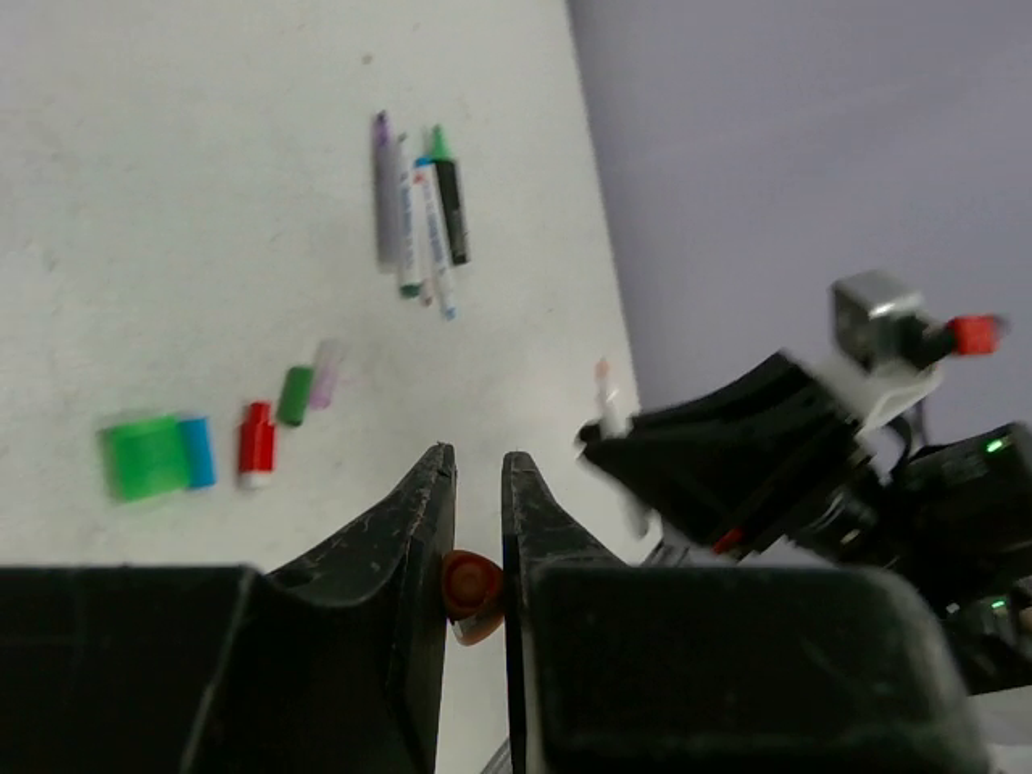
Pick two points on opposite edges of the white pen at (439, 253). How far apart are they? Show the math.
True size ≈ 11.2 cm
Opposite edges: (421, 158), (452, 318)
Size in pixels = sqrt((452 - 421)^2 + (318 - 158)^2) = 163 px
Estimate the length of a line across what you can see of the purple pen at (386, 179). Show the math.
True size ≈ 10.5 cm
Opposite edges: (384, 111), (389, 269)
Size in pixels = sqrt((389 - 384)^2 + (269 - 111)^2) = 158 px
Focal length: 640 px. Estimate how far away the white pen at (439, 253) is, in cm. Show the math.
Depth = focal length * true size / size in pixels = 640 * 11.2 / 163 = 44.0 cm
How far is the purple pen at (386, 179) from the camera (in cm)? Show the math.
Depth = focal length * true size / size in pixels = 640 * 10.5 / 158 = 42.5 cm
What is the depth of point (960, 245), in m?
0.64
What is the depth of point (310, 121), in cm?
36.1
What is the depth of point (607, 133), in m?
0.79
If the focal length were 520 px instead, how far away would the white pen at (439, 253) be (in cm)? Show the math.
Depth = focal length * true size / size in pixels = 520 * 11.2 / 163 = 35.7 cm
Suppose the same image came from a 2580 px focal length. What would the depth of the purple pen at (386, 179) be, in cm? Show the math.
Depth = focal length * true size / size in pixels = 2580 * 10.5 / 158 = 171.5 cm
